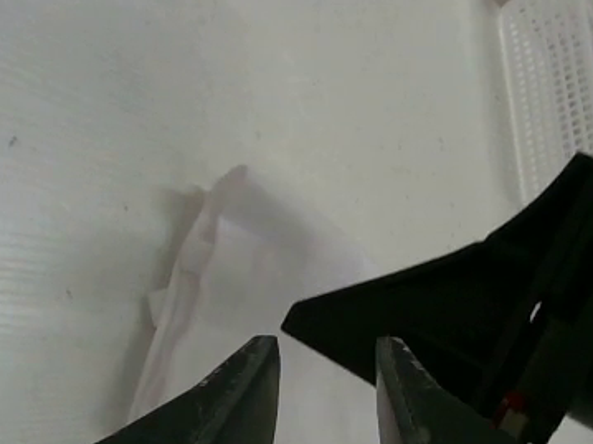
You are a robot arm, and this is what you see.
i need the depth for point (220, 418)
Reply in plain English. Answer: Point (220, 418) lies at roughly 9.4 cm from the camera.
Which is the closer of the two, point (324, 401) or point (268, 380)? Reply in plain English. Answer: From the camera's viewpoint, the closer of point (324, 401) and point (268, 380) is point (268, 380).
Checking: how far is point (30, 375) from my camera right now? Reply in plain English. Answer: Measured from the camera, point (30, 375) is 24.9 cm away.
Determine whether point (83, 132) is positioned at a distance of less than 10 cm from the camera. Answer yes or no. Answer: No
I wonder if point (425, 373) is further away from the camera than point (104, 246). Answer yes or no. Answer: No
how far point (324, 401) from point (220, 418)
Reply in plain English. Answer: Measured point to point, point (324, 401) and point (220, 418) are 28.9 cm apart.
